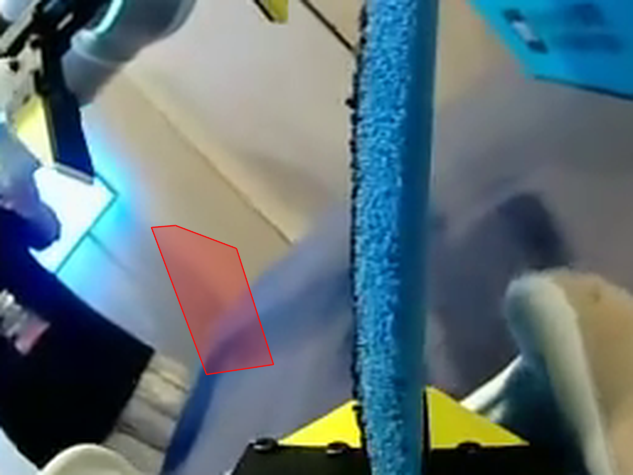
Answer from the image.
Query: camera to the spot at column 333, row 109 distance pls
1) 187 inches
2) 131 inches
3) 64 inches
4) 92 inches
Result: 3)
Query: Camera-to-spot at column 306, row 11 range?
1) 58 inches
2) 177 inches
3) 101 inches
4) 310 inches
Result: 1)
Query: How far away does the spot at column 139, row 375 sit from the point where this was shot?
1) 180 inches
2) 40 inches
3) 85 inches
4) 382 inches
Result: 2)
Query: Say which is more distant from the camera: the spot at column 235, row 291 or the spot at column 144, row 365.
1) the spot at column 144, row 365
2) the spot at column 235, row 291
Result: 2)
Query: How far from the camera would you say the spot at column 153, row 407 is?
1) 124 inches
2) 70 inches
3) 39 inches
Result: 3)
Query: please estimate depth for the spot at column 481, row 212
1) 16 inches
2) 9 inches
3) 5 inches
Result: 1)
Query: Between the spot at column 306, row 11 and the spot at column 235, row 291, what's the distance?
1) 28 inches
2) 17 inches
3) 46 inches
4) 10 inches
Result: 3)
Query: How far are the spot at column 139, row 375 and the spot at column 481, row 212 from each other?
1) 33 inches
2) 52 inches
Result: 1)
